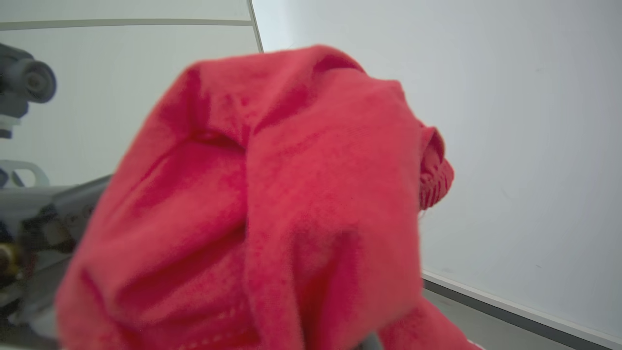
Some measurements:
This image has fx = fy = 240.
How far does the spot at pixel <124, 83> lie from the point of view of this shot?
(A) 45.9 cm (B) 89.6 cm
A

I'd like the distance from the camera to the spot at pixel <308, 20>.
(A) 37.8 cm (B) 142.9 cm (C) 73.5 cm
C

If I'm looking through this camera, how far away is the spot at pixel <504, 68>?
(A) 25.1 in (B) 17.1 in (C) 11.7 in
B

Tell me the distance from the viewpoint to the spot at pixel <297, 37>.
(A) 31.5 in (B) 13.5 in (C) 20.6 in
A

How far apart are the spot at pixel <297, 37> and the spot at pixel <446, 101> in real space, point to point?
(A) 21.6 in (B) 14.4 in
A

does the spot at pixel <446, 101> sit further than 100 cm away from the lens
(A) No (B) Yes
A

